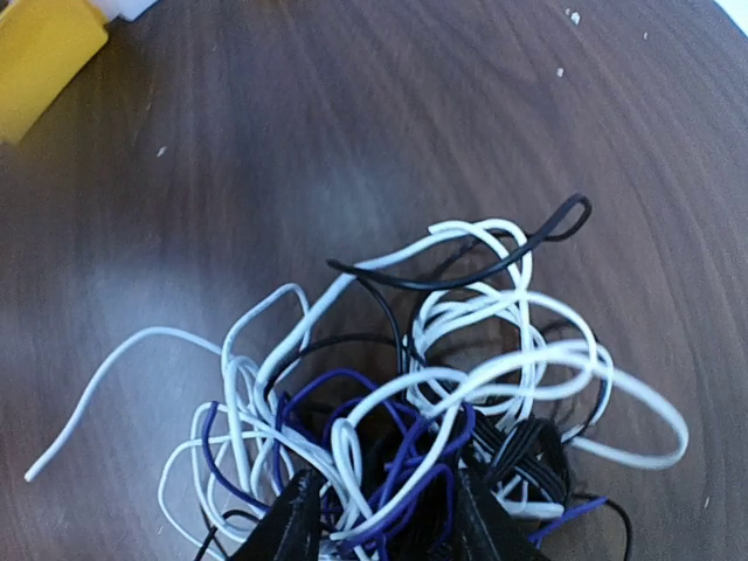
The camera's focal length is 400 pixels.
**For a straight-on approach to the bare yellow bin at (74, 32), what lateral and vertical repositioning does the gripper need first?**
Slide 20.5 cm to the left and 16.7 cm up.

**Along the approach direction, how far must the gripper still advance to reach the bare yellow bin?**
It's 16.0 cm.

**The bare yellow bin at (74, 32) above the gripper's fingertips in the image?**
Yes.

